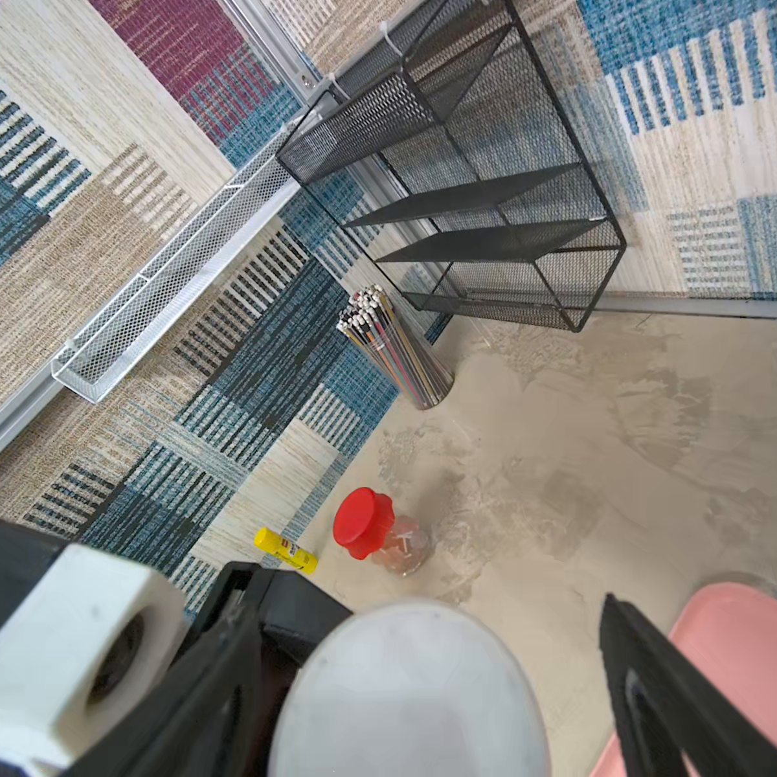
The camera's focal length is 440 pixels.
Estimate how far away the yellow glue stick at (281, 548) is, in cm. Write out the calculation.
True size ≈ 10.0 cm
Opposite edges: (256, 534), (315, 568)
Size in pixels = sqrt((315 - 256)^2 + (568 - 534)^2) = 68 px
Distance = focal length * true size / size in pixels = 440 * 10.0 / 68 = 64.7 cm
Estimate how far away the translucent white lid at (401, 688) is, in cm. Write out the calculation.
True size ≈ 4.9 cm
Opposite edges: (290, 688), (533, 688)
Size in pixels = 533 - 290 = 243 px
Distance = focal length * true size / size in pixels = 440 * 4.9 / 243 = 8.9 cm
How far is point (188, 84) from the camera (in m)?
0.59
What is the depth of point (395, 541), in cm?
50.5
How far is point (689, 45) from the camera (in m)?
0.35
